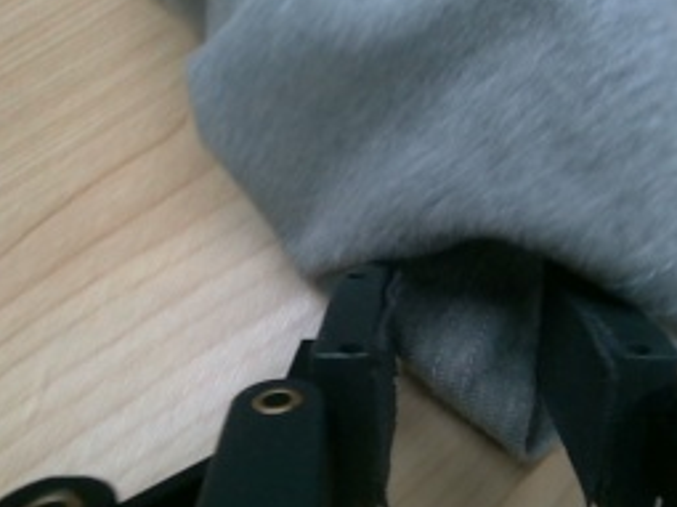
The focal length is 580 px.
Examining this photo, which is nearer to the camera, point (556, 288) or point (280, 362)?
point (556, 288)

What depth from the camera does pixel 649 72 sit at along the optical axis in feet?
0.245

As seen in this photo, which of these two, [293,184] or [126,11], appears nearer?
[293,184]

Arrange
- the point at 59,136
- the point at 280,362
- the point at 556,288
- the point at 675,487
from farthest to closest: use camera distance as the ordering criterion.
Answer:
the point at 59,136
the point at 280,362
the point at 556,288
the point at 675,487

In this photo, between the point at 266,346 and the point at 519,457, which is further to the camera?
the point at 266,346

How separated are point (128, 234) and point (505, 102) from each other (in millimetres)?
92

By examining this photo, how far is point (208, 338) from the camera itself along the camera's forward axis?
0.123 m

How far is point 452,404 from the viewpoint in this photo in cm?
9.4

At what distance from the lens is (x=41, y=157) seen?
153 mm

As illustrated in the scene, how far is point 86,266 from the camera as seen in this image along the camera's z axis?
13.6 cm

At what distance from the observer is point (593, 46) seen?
0.075 m

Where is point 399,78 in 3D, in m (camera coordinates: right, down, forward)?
(0.010, -0.028, 0.094)

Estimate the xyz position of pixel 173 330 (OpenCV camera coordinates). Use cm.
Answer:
(-3.4, 1.6, 12.6)

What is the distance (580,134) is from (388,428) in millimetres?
52

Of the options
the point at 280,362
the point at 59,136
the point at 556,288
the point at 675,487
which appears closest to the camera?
the point at 675,487

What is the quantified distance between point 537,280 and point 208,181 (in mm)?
82

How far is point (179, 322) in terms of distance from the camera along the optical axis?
0.126m

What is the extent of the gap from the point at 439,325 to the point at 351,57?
0.048 meters

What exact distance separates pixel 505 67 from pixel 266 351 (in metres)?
0.072

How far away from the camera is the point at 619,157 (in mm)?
77

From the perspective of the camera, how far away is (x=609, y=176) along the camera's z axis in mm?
76

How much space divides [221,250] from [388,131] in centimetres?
5.2

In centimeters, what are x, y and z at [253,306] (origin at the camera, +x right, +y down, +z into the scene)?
(-1.7, 1.1, 12.4)
